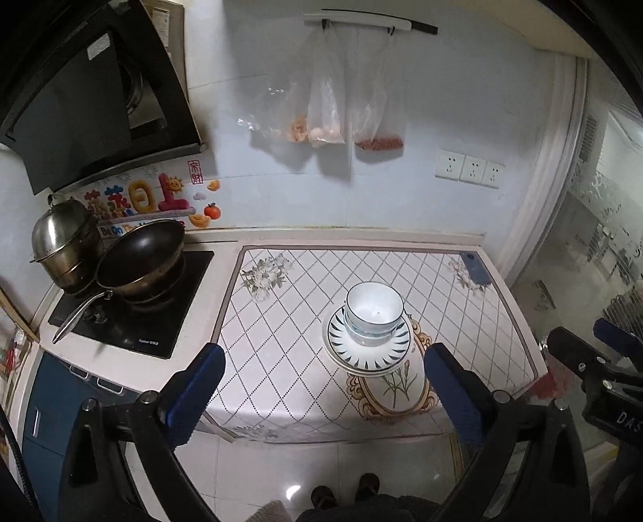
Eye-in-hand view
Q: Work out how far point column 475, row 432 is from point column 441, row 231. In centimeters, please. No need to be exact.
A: 86 centimeters
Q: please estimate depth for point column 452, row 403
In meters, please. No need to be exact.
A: 0.08 meters
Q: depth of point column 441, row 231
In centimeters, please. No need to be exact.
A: 81 centimeters
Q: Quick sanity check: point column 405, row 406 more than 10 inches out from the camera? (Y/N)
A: Y
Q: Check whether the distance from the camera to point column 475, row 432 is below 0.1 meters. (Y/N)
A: Y
